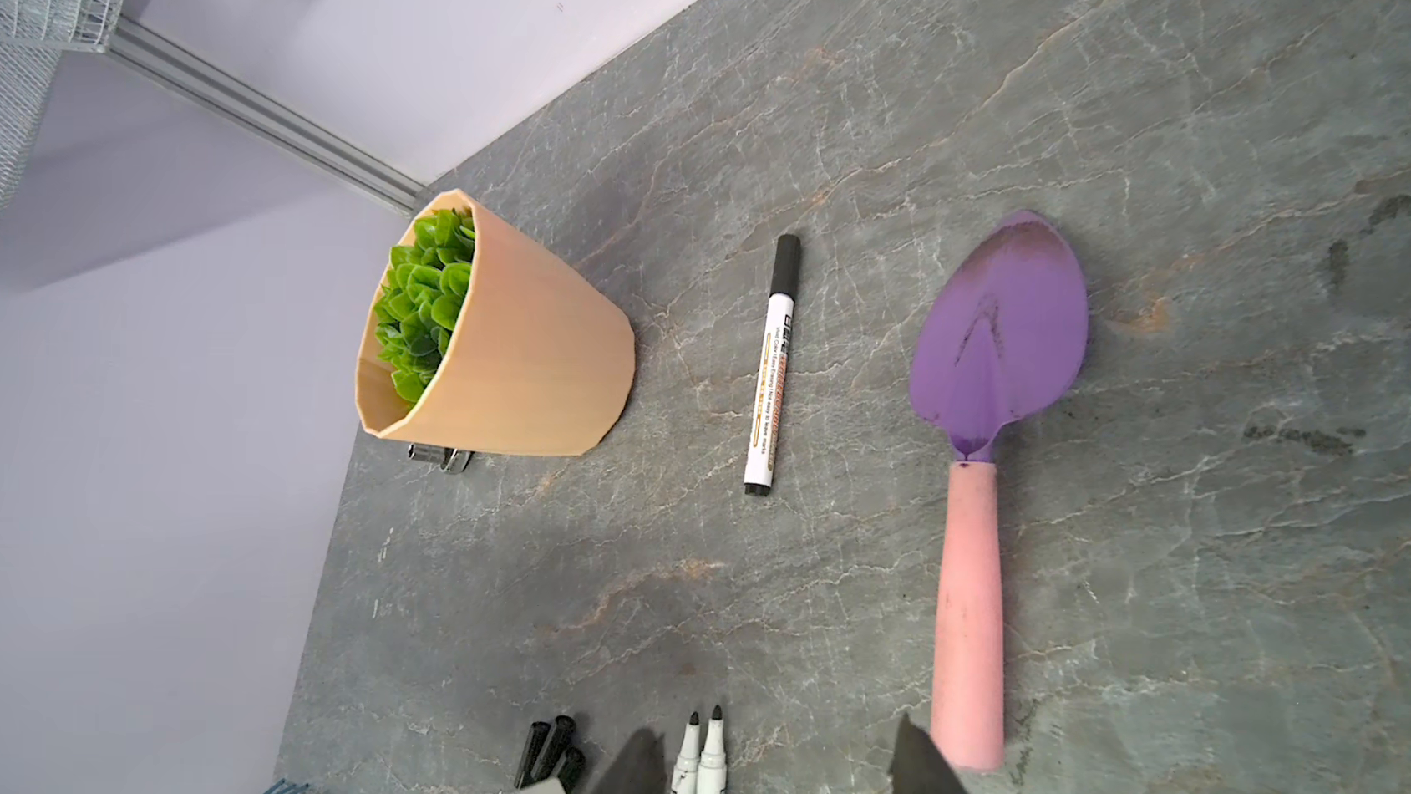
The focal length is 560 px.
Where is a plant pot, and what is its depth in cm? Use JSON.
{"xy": [536, 371], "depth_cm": 31.3}
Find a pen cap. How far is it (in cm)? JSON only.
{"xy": [787, 260], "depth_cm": 31.2}
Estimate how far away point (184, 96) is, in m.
0.60
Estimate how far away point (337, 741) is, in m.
0.52
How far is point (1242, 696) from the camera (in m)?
0.17
